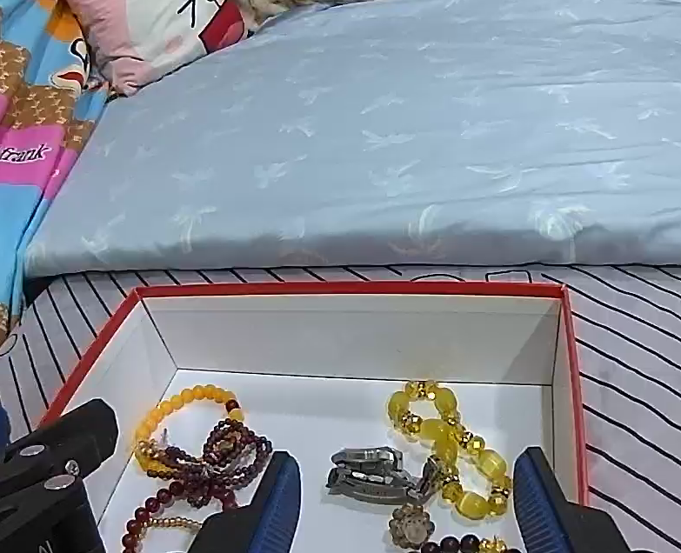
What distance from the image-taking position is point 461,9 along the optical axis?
85.4cm

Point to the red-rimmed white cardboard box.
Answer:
[564, 409]

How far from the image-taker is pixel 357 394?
0.281m

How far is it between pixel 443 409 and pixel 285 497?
0.162 meters

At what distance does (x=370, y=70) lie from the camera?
64.0 cm

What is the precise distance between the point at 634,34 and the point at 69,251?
803 mm

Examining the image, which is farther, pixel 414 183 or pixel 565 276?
pixel 414 183

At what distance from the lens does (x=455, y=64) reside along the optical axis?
617 millimetres

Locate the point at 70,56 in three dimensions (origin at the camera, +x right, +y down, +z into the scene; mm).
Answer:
(-438, -358, 735)

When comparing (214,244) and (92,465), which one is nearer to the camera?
(92,465)

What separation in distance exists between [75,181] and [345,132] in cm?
30.7

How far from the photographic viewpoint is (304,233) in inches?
14.30

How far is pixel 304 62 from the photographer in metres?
0.734

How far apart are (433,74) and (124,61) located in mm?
537

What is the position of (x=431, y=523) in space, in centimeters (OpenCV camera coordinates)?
(3.7, 10.4, 20.8)

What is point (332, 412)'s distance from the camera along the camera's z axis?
0.900ft

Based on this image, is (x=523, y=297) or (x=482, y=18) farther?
(x=482, y=18)

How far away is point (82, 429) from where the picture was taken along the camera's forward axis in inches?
5.57
